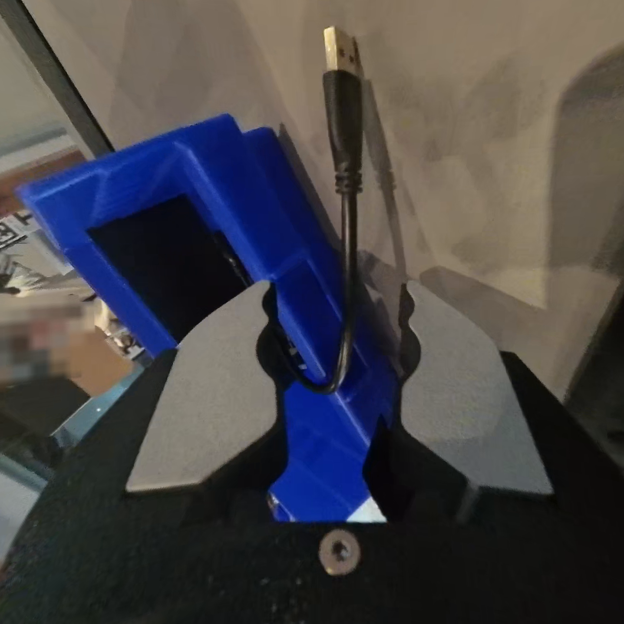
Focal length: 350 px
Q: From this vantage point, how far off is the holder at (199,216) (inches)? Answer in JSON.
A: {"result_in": 11.0}
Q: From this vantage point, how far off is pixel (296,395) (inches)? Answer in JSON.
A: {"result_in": 12.0}
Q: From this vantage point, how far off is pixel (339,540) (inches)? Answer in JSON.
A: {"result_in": 2.0}
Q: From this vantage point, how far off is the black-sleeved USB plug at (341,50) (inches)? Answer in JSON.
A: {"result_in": 4.2}
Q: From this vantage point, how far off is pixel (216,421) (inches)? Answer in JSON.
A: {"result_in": 3.0}
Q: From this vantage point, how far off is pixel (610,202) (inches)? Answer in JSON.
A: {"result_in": 3.4}
